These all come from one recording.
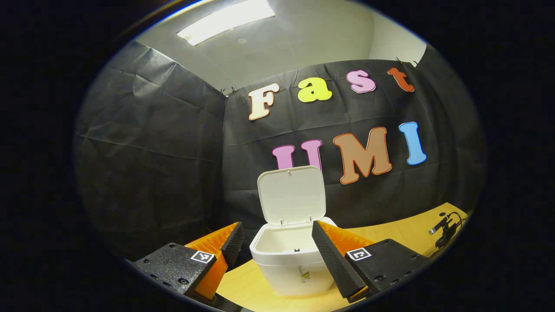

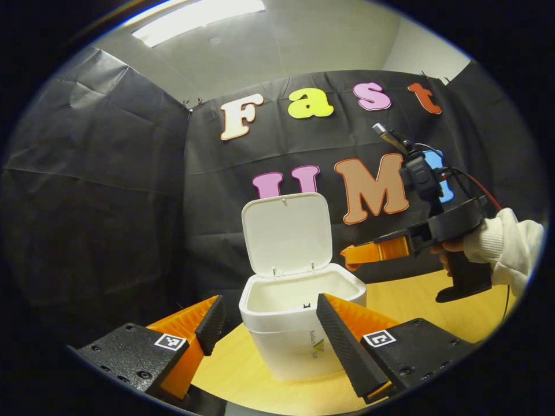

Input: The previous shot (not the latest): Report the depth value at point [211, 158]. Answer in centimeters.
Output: 82.9 centimeters
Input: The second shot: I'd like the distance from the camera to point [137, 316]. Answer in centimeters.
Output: 41.1 centimeters
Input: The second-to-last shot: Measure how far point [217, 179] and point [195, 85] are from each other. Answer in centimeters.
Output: 80.3 centimeters
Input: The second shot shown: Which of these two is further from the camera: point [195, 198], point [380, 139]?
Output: point [195, 198]
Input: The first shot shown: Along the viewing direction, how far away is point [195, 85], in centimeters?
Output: 75.1 centimeters
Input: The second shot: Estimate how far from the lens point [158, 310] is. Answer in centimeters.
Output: 52.8 centimeters
